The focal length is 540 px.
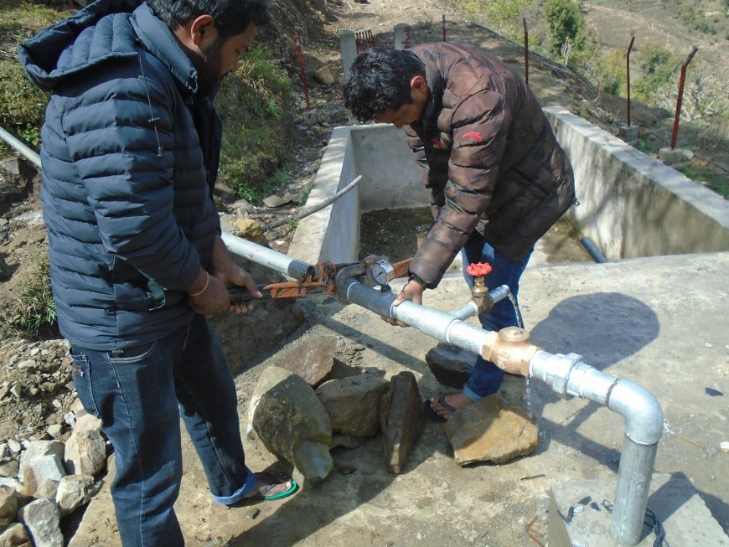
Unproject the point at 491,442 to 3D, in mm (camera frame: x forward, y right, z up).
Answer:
(2281, 539, -718)

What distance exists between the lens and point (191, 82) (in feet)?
4.68

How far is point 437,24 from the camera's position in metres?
14.5

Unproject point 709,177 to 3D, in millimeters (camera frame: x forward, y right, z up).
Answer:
(6486, 4156, 1162)

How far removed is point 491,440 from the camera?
228 cm

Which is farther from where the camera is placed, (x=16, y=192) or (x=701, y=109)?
(x=701, y=109)

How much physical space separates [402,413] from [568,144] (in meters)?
5.35

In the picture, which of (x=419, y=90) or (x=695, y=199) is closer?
(x=419, y=90)

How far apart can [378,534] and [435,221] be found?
51.3 inches

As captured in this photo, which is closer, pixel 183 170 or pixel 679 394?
pixel 183 170

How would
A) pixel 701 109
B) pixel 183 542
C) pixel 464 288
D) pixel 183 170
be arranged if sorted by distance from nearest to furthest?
pixel 183 170
pixel 183 542
pixel 464 288
pixel 701 109

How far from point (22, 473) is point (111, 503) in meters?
0.51

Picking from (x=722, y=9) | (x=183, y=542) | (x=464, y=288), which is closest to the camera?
(x=183, y=542)

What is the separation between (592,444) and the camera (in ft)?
7.88

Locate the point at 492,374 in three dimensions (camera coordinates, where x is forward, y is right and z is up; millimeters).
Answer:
(2523, 600, -476)

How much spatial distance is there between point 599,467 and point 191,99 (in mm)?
2134

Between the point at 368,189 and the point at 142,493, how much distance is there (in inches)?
252

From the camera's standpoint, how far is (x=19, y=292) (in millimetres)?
3215

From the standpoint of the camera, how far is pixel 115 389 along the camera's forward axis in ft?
5.15

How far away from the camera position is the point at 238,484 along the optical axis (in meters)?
2.16

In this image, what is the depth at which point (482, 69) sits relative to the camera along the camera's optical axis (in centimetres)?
198

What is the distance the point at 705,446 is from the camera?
2.35 metres

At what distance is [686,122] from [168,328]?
51.4ft
